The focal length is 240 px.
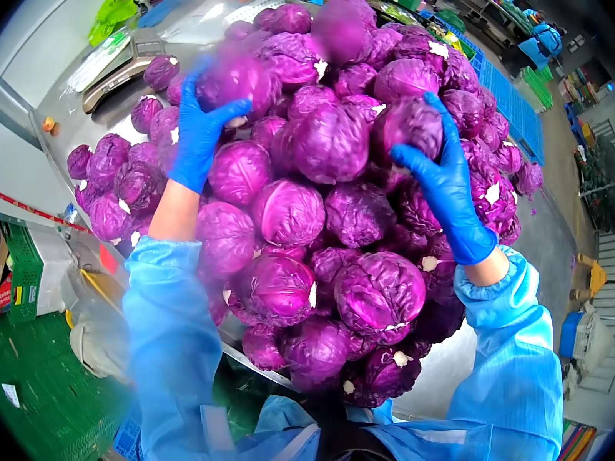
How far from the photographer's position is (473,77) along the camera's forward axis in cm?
34.1

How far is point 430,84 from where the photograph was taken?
0.980 feet

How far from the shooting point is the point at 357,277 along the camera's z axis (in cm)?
28.0

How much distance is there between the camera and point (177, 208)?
0.263 m

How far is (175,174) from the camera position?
267 mm

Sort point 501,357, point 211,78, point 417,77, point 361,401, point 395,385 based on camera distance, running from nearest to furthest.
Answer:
point 501,357 < point 211,78 < point 417,77 < point 395,385 < point 361,401

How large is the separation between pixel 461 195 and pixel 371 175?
18.6cm

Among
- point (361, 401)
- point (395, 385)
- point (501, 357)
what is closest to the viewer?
point (501, 357)

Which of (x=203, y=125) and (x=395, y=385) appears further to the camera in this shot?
(x=395, y=385)

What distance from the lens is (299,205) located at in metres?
0.329

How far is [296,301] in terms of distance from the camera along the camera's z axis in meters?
0.312

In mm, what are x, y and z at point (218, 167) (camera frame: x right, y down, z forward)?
(-137, -96, 336)

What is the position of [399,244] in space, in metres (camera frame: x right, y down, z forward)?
(0.151, 0.024, 0.370)

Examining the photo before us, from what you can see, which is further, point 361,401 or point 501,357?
point 361,401

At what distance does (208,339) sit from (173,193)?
0.643ft

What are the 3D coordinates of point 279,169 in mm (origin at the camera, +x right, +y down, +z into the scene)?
(-47, -102, 384)

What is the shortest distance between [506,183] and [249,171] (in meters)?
0.596

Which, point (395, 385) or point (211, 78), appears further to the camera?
point (395, 385)

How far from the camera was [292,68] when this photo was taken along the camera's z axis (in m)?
0.350

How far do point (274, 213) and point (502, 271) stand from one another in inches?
12.39

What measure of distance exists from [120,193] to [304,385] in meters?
0.509

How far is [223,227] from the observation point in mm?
329

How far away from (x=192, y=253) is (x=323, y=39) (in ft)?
1.409
